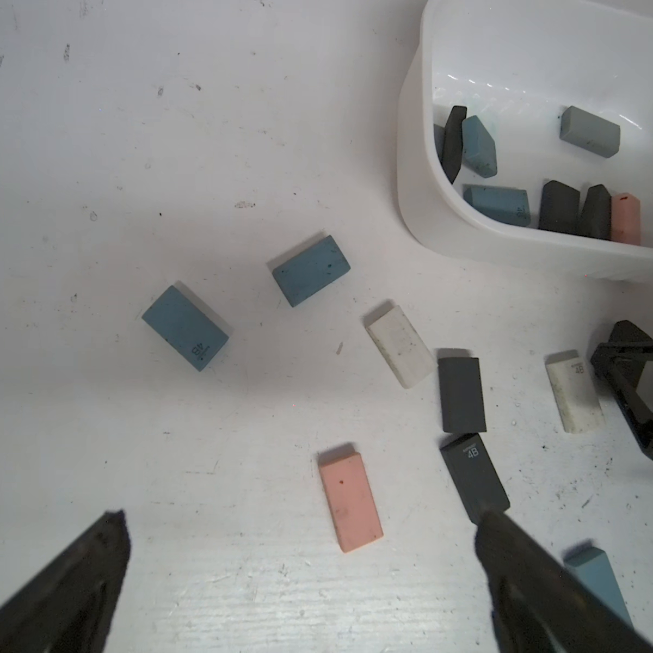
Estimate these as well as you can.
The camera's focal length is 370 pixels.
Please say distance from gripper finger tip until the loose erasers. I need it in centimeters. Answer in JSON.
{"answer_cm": 12.3}

